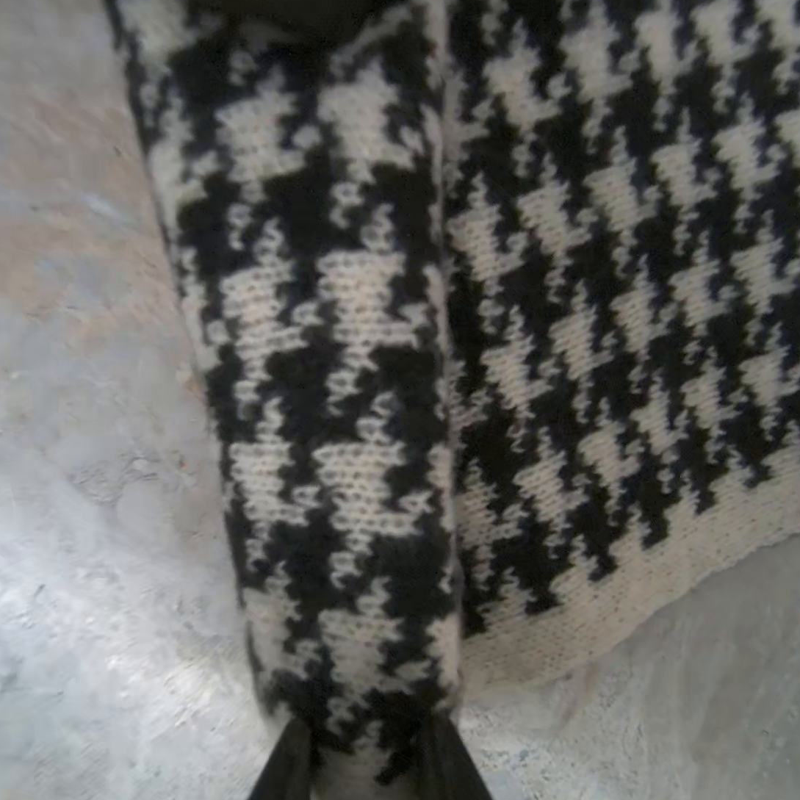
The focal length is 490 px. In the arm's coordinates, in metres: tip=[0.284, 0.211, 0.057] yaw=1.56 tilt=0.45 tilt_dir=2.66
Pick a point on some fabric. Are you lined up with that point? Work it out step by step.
Fabric: at (618, 269)
Where the gripper would land: (368, 728)
Error right in the image ≈ 0.075 m
Error up in the image ≈ 0.095 m
Image right, in the arm's axes = (cos(yaw), sin(yaw)) = (cos(1.56), sin(1.56)) = (0.011, 1.000)
Image up, in the arm's axes = (-sin(yaw), cos(yaw)) = (-1.000, 0.011)
Move = error right · image right + error up · image up = 0.075 · (0.011, 1.000) + 0.095 · (-1.000, 0.011) = (-0.094, 0.076) m
Goal = tip + move = (0.284, 0.211) + (-0.094, 0.076) = (0.190, 0.287) m
Distance to move = √((-0.094)² + 0.076²) = 0.121 m
Lined up (within 0.02 m)? 0.121 ≥ 0.02, so no
